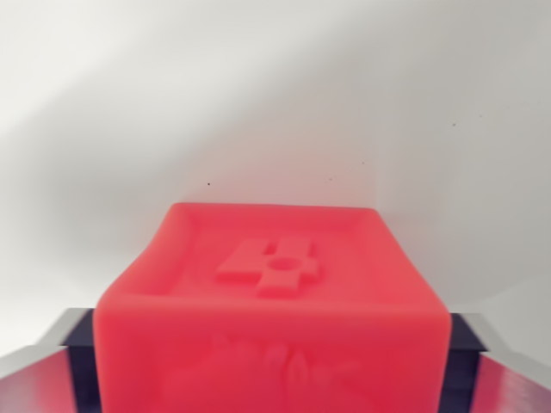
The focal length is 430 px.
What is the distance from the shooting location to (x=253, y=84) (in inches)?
4.07

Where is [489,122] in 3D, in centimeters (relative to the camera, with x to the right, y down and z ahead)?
(5.0, -2.1, 10.6)

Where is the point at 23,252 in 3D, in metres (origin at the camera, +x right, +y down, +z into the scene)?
(-0.069, 0.012, 0.117)

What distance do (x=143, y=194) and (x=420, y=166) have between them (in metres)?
0.070

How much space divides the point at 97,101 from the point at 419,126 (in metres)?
0.078

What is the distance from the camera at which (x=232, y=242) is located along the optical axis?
0.101 meters

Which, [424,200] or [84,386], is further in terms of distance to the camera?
[424,200]

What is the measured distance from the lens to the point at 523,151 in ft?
0.354

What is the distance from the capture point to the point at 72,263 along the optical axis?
0.385 feet

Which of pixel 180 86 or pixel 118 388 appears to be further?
pixel 180 86

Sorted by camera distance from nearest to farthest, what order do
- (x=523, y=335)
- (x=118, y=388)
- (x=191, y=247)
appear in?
(x=118, y=388), (x=191, y=247), (x=523, y=335)

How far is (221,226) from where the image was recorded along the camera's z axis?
10.8 cm

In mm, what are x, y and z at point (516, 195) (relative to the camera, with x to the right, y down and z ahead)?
(59, -3, 111)

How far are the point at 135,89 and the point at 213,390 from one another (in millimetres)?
70

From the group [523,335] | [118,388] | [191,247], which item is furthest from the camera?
[523,335]

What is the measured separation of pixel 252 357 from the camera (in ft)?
0.235

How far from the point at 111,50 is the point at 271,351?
77 mm

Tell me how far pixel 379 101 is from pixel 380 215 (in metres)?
0.029

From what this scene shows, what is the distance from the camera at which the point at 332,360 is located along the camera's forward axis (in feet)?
0.236

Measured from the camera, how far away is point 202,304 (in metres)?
0.071

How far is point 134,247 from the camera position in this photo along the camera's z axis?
0.116 meters

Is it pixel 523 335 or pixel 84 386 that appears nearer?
pixel 84 386
